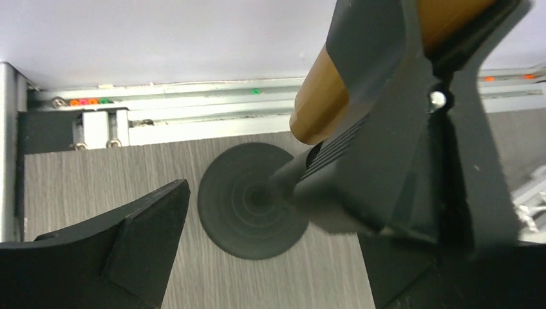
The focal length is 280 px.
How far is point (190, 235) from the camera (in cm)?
24.9
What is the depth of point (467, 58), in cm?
6.9
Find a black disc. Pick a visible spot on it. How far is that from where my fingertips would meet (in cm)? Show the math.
Where the fingertips would meet: pixel (267, 189), depth ≈ 14.9 cm
Black disc: pixel (251, 226), depth ≈ 24.6 cm
Ahead = object depth - fingertip depth = 24.6 - 14.9 = 9.7 cm
Right of the fingertips ≈ -1.6 cm
Down from the fingertips ≈ 4.5 cm
Total distance = sqrt(ahead^2 + right^2 + down^2) = sqrt(9.7^2 + (-1.6)^2 + 4.5^2) = 10.8 cm
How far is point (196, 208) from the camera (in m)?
0.255
